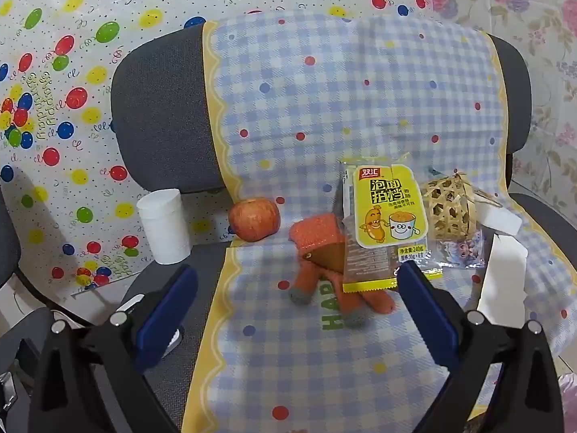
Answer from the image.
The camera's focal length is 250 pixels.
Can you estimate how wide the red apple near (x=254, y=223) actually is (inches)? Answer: 3.2 in
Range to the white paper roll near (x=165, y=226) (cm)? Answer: 33.2 cm
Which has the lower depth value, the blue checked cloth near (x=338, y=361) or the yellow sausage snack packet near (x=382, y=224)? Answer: the blue checked cloth
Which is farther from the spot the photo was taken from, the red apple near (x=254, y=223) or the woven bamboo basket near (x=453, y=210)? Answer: the red apple
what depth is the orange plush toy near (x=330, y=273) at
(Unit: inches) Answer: 11.7 in
